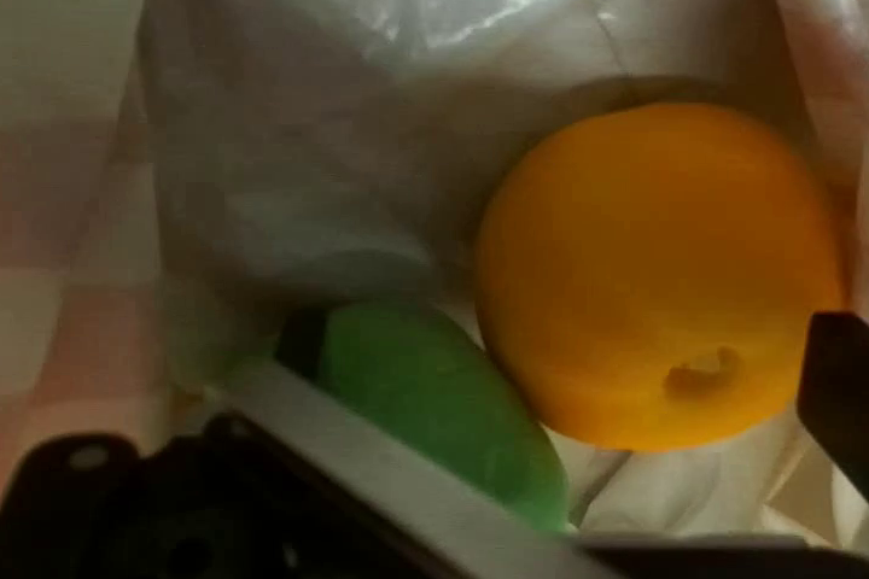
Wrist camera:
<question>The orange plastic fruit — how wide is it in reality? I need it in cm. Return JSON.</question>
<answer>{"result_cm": 7}</answer>
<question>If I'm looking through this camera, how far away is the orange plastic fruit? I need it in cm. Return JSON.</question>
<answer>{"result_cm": 16}</answer>
